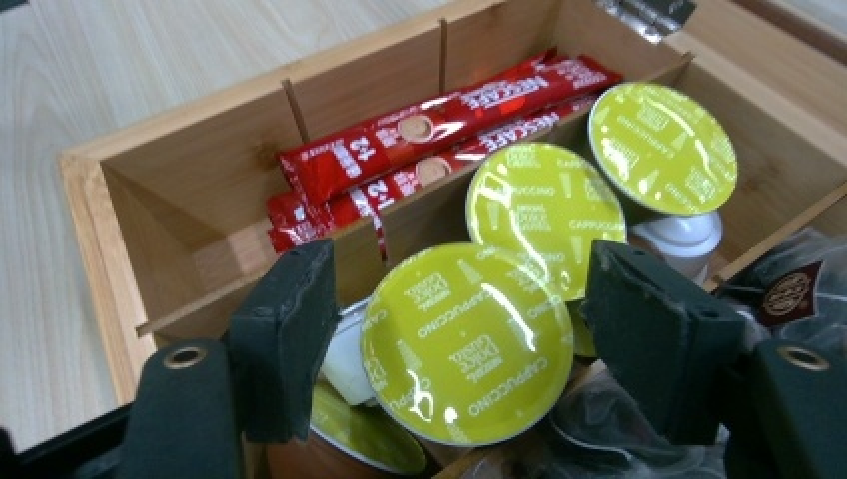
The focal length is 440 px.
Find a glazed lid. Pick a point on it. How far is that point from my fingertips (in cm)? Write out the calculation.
Where the fingertips would meet: at (457, 264), depth ≈ 11.2 cm
Glazed lid: at (468, 334), depth ≈ 10.6 cm
Forward = object depth - fingertip depth = 10.6 - 11.2 = -0.6 cm
Right of the fingertips ≈ 0.2 cm
Down from the fingertips ≈ 1.7 cm
Total distance = √(forward² + right² + down²) = √((-0.6)² + 0.2² + 1.7²) = 1.8 cm
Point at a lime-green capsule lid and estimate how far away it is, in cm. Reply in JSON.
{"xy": [542, 206], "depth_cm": 13.5}
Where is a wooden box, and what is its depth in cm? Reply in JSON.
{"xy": [172, 182], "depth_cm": 16.6}
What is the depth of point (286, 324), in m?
0.066
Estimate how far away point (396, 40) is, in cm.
17.3
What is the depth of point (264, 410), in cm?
6.6
